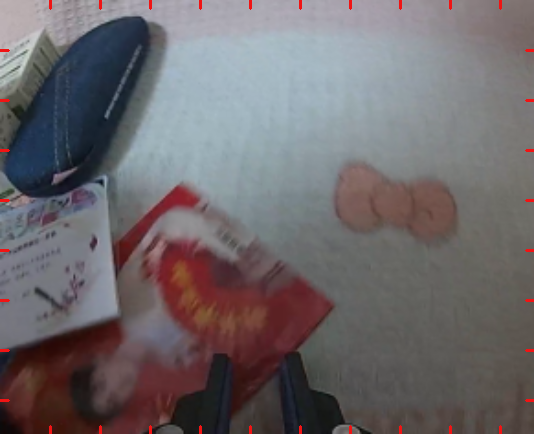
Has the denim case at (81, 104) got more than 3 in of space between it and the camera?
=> yes
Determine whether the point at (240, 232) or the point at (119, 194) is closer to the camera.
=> the point at (240, 232)
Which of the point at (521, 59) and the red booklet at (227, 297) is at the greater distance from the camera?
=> the point at (521, 59)
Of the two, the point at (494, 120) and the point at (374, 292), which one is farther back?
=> the point at (494, 120)
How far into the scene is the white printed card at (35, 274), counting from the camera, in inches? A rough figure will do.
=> about 5 in
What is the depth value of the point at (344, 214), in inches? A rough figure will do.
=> about 5 in
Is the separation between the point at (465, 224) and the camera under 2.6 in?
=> no
